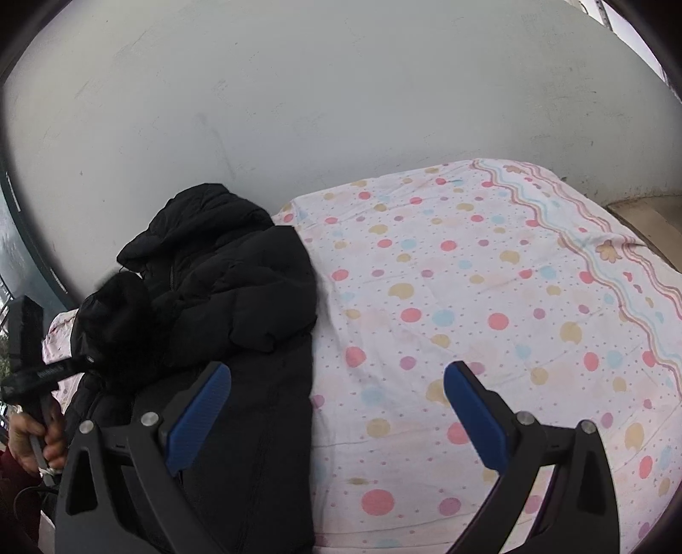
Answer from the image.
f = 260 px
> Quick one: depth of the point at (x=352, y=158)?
55.4 cm
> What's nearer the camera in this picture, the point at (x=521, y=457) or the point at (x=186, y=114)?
The point at (x=521, y=457)
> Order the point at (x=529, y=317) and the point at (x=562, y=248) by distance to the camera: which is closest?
The point at (x=529, y=317)
